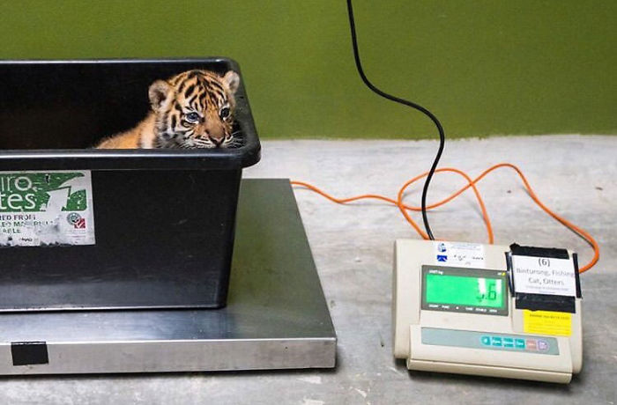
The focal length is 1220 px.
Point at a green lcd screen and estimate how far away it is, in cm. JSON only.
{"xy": [464, 290], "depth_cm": 165.4}
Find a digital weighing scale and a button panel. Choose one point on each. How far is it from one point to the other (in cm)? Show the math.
Digital weighing scale: pixel (483, 313), depth: about 164.4 cm
Button panel: pixel (491, 340), depth: about 162.4 cm
Gap across the image: about 3.4 cm
Depth gap = 164.4 - 162.4 = 2.0 cm
Total distance = sqrt(gap across the image^2 + depth gap^2) = sqrt(3.4^2 + 2.0^2) = 3.9 cm
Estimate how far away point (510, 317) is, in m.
1.64
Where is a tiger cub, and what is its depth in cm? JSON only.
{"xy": [184, 114], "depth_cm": 171.0}
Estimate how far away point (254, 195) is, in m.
2.06
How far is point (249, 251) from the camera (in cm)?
185.6
